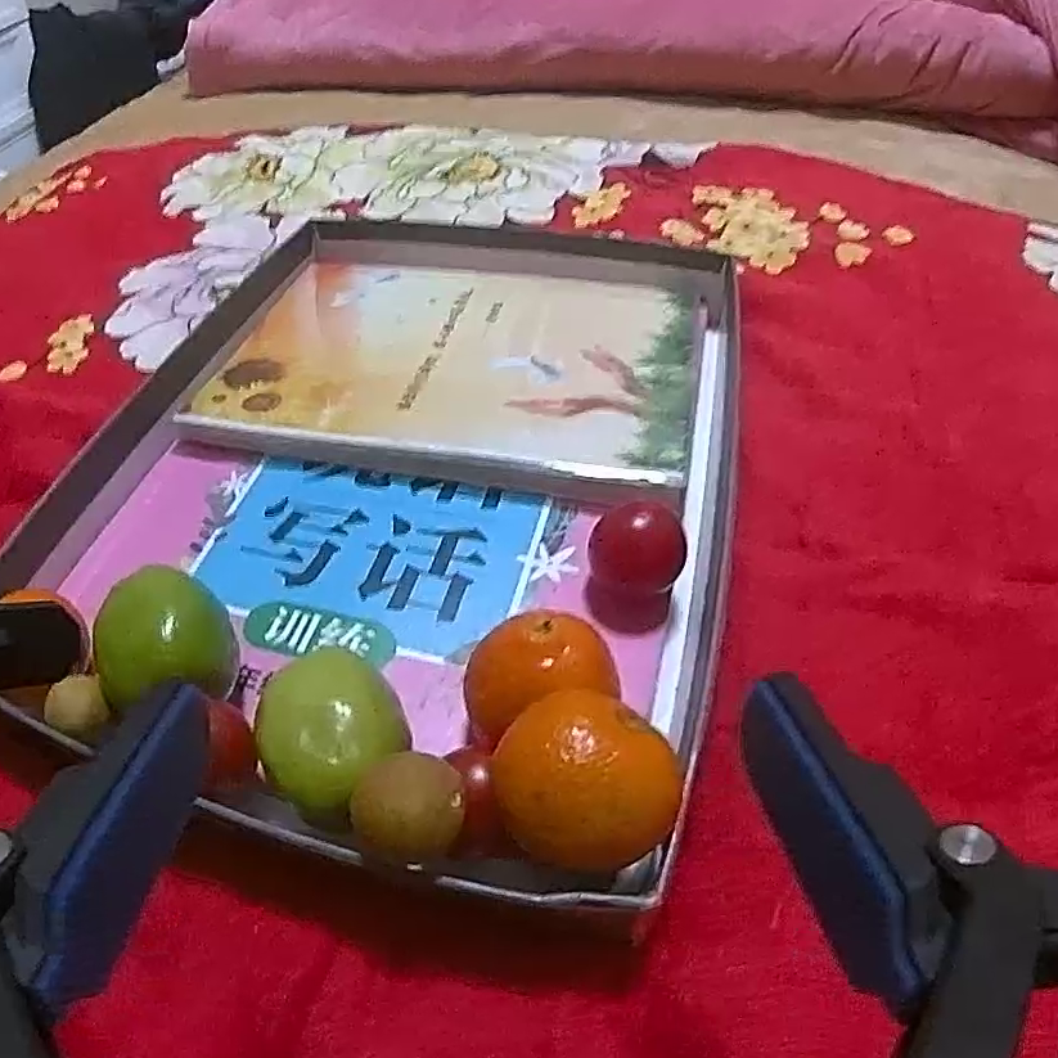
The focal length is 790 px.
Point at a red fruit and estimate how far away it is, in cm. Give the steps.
Pixel: (635, 543)
Edge pixels: (590, 539), (687, 553)
Apparent span = √((687 - 590)² + (553 - 539)²) = 98 px
Physical span ≈ 3.0 cm
Depth = focal length × physical span / apparent span = 790 × 3.0 / 98 = 24.2 cm
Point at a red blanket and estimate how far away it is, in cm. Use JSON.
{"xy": [1036, 548], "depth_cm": 23.0}
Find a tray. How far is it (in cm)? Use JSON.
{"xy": [171, 484], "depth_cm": 29.8}
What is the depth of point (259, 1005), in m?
0.157
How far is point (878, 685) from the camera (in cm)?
20.7
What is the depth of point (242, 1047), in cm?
14.9
